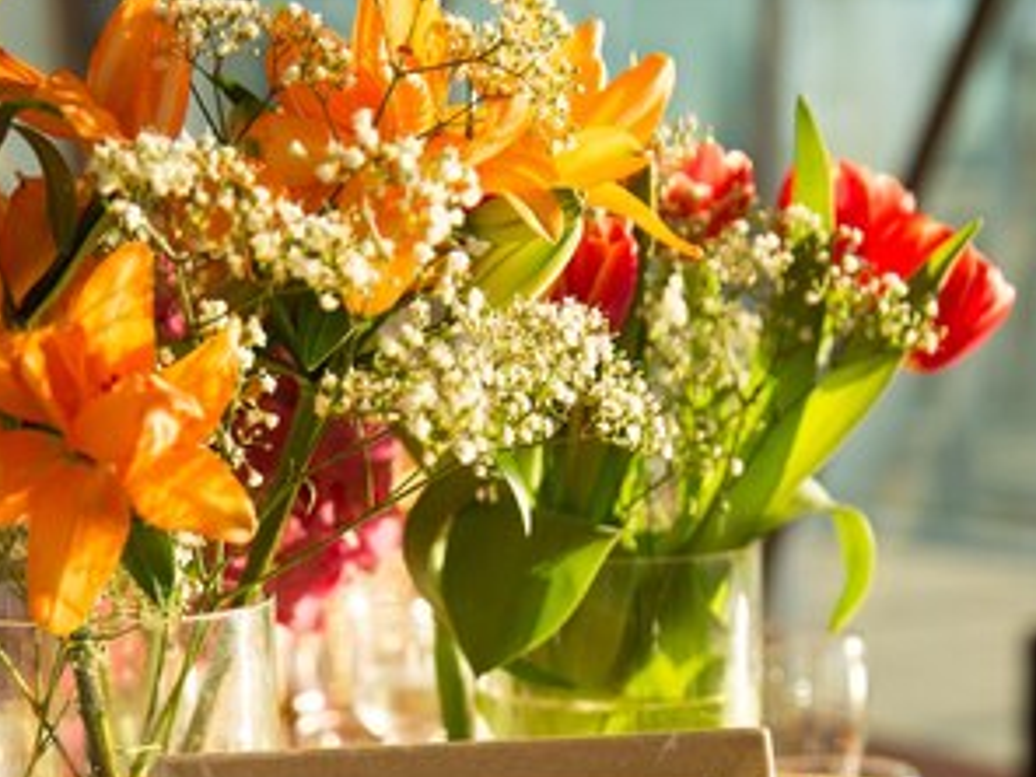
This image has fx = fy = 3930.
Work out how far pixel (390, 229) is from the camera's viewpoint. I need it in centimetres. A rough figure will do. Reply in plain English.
Pixel (390, 229) has a depth from the camera of 108 centimetres.

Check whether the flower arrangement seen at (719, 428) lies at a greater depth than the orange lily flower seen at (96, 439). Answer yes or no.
yes

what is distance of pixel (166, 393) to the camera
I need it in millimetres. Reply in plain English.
In camera coordinates, pixel (166, 393) has a depth of 1012 millimetres.

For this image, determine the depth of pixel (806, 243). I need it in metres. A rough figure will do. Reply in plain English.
Pixel (806, 243) is at a depth of 1.29 metres.

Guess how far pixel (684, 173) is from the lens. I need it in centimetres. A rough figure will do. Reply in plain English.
Pixel (684, 173) has a depth from the camera of 133 centimetres.

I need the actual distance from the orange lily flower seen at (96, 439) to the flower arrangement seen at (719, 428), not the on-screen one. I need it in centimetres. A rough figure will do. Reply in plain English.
The direct distance between the orange lily flower seen at (96, 439) and the flower arrangement seen at (719, 428) works out to 36 centimetres.

